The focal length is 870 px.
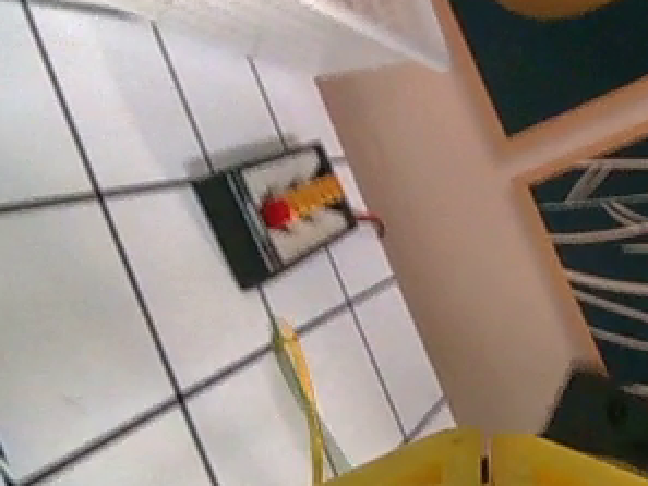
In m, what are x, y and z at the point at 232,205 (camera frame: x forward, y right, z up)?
(0.482, -0.048, 0.021)

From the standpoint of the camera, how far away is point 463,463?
0.084m

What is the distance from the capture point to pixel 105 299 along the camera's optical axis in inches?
15.61

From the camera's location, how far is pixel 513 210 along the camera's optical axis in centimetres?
70.4

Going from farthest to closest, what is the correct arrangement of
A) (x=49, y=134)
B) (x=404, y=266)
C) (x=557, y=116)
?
(x=404, y=266), (x=557, y=116), (x=49, y=134)

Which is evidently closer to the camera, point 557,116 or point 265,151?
point 265,151

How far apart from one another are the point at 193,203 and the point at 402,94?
29.9 centimetres

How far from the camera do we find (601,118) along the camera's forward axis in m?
0.664

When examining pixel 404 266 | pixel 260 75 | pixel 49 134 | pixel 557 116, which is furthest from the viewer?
pixel 404 266

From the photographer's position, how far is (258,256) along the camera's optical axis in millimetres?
483

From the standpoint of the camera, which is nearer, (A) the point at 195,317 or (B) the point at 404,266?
(A) the point at 195,317

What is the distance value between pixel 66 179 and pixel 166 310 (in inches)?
3.01

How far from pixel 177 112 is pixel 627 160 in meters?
0.361

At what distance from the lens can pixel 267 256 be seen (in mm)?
487

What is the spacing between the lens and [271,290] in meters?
0.514

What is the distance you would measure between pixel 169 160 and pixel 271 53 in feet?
0.481

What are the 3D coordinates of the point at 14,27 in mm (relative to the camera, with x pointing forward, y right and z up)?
(407, -138, 98)

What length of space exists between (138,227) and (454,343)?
1.221ft

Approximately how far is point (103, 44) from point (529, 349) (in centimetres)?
42.3

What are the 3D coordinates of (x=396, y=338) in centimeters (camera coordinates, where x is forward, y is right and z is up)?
(63.5, 5.3, -6.9)

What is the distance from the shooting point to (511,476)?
0.265 ft

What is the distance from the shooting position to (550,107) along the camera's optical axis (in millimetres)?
680

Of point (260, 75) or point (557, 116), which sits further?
point (557, 116)
